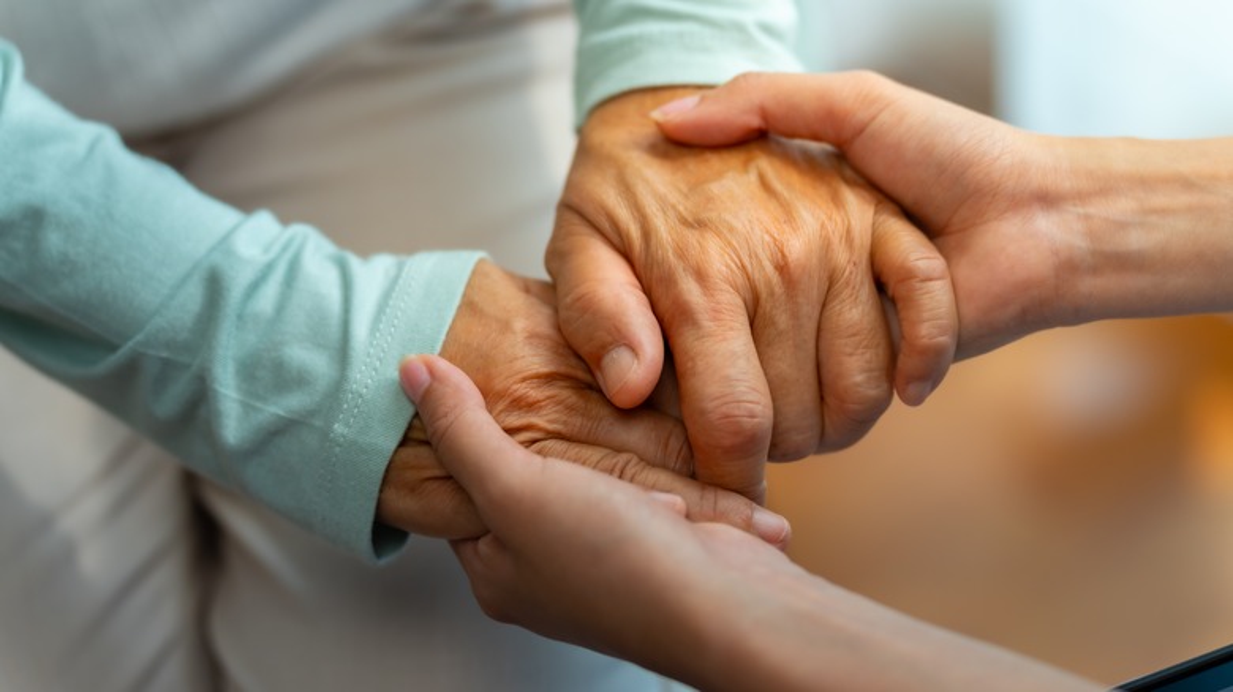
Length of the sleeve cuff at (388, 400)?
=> 9.5 cm
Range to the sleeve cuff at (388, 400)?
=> 56.0 cm
